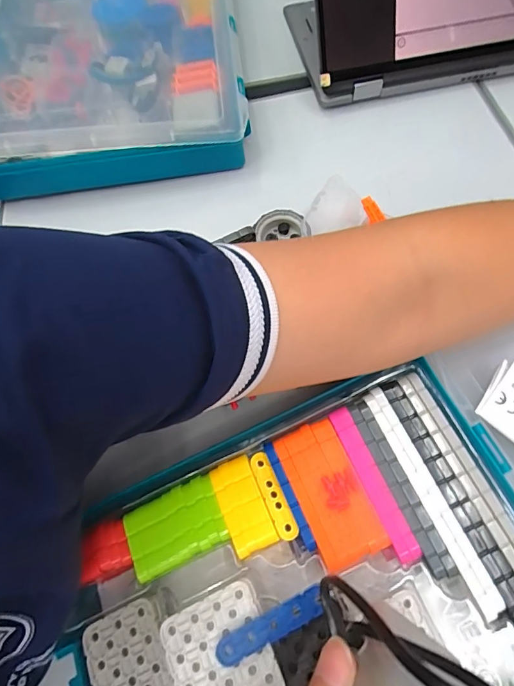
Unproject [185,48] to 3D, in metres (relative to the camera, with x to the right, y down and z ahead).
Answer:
(-0.076, -0.319, 0.424)

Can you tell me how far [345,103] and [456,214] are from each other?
0.24 metres

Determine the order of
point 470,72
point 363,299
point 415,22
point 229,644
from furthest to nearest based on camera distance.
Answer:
point 470,72 > point 415,22 > point 229,644 > point 363,299

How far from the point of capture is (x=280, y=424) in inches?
10.26

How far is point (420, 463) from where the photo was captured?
24.3cm

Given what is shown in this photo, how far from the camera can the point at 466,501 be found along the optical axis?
0.23 metres

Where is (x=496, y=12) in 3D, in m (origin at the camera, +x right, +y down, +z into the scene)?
(0.214, -0.295, 0.339)

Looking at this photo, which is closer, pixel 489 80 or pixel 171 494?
pixel 171 494

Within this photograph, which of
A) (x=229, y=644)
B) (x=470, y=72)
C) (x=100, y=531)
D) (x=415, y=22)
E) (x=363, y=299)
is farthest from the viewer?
(x=470, y=72)

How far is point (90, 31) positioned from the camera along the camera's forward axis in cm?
46.5

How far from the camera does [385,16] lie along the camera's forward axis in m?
0.33

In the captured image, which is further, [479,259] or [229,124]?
[229,124]

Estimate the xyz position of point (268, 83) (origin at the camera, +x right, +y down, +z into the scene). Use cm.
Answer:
(1.3, -27.9, 42.2)

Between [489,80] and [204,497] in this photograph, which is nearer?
[204,497]

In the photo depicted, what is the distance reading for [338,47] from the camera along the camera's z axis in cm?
34.6

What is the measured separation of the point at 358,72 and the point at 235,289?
0.32 metres

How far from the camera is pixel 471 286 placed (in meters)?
0.22

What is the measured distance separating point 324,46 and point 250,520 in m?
0.38

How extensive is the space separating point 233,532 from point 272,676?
2.61 inches

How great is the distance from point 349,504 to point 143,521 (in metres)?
0.12

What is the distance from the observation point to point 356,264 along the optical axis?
0.662 feet

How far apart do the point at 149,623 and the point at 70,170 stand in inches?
13.91

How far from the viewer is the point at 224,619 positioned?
23.0cm
